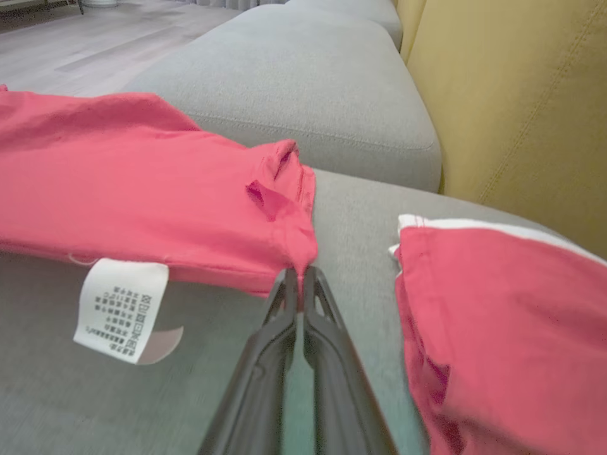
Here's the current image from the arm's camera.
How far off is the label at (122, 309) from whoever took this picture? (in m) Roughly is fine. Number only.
0.10
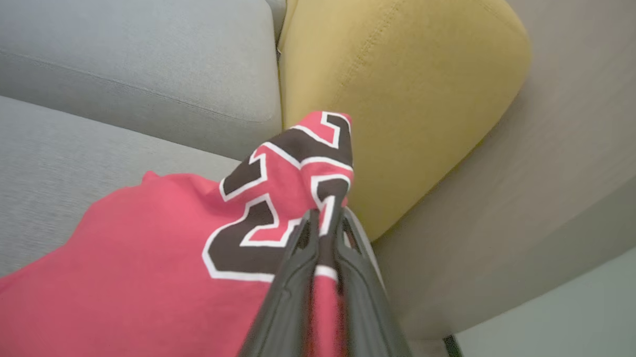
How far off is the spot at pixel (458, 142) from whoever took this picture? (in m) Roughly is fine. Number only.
0.44
